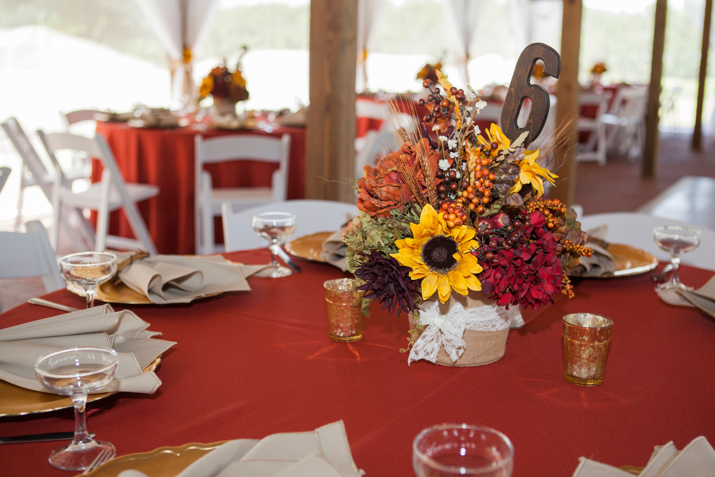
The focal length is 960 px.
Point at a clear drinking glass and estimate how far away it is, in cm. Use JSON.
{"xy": [78, 385], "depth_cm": 108.7}
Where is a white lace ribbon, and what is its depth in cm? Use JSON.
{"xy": [455, 328], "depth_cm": 130.3}
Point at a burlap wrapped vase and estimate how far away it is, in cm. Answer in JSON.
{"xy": [460, 330], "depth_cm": 130.4}
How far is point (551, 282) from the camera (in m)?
1.240
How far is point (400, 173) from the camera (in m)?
1.265
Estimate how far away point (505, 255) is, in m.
1.233
